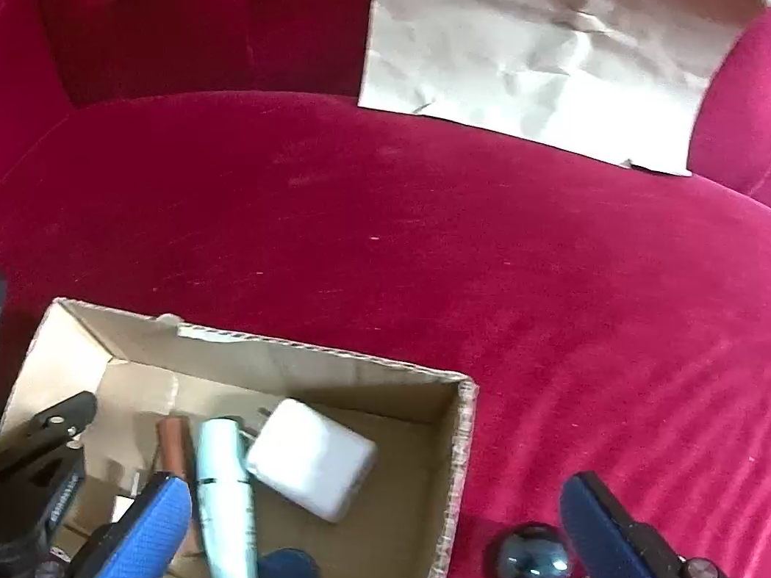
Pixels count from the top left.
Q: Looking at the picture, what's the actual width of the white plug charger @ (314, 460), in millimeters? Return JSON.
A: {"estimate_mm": 54}
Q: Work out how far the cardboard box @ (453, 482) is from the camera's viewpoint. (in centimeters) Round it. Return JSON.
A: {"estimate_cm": 16}
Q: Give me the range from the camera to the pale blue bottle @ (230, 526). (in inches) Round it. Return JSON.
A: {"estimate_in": 8}
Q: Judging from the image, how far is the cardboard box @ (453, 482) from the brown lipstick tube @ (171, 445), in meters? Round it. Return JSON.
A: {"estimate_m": 0.15}
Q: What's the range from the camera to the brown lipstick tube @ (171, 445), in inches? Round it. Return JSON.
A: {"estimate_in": 8}
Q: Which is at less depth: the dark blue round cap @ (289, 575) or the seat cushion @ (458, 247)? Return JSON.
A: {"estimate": "dark blue round cap"}
